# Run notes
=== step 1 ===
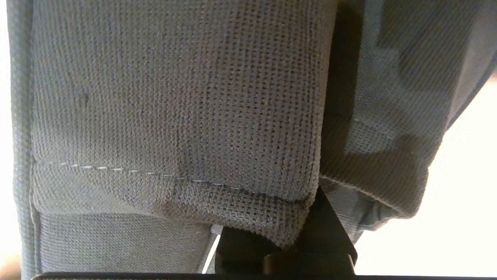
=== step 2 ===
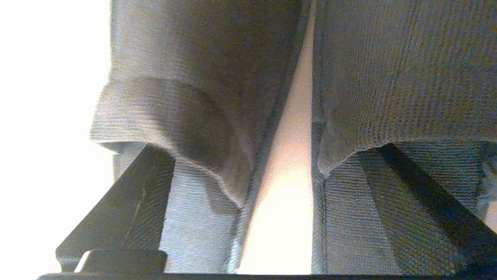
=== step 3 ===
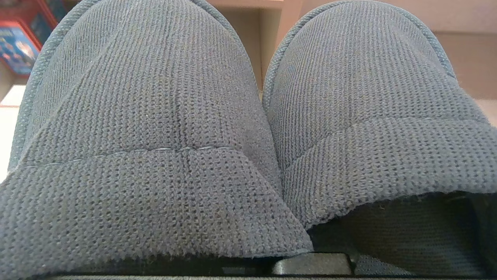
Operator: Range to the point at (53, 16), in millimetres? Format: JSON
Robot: {"estimate_mm": 733}
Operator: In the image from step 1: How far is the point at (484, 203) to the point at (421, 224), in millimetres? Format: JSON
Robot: {"estimate_mm": 62}
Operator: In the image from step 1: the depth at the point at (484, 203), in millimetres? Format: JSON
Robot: {"estimate_mm": 254}
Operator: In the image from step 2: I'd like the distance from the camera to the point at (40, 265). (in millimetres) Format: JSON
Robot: {"estimate_mm": 254}
